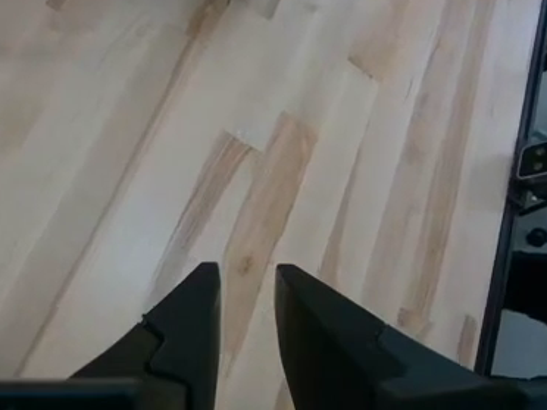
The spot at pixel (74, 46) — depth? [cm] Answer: It's about 36.2 cm away.
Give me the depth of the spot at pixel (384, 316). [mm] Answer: About 446 mm from the camera.
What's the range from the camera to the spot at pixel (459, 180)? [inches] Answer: Estimated at 20.7 in.
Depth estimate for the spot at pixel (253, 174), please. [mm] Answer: Approximately 414 mm.
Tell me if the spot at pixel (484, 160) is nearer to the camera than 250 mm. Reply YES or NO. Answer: NO
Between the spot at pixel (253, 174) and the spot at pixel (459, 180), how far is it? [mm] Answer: roughly 237 mm
